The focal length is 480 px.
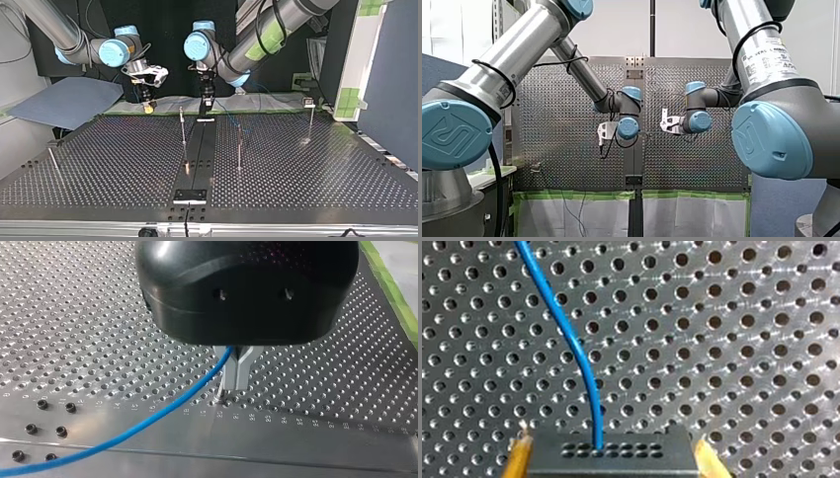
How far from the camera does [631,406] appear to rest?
338mm

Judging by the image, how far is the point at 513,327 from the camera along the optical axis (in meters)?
0.336

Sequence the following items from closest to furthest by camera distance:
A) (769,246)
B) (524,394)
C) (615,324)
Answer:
(769,246) < (615,324) < (524,394)

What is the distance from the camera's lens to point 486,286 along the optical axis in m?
0.326

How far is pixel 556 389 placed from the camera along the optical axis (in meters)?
0.338

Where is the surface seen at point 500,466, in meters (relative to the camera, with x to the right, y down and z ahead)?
(-0.100, 0.082, 0.360)

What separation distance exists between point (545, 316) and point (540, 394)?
0.185 feet

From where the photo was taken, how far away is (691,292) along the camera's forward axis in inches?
12.16

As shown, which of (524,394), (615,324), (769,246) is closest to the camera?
(769,246)

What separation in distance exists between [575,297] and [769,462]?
0.173 meters

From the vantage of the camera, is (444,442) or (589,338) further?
(444,442)

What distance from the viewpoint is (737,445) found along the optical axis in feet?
1.086

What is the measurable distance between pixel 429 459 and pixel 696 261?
25.4cm

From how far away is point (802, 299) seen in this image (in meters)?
0.305

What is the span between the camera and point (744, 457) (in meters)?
0.332

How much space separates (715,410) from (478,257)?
0.190 meters

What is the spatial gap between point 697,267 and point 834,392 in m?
0.119

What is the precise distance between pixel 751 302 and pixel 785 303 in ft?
0.065

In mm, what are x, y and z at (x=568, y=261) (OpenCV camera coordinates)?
(-40, -64, 313)

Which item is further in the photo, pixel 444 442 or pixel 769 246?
pixel 444 442

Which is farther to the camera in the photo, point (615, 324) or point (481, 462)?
point (481, 462)

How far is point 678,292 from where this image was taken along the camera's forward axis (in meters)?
0.313

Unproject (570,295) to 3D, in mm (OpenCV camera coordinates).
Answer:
(-40, -42, 319)
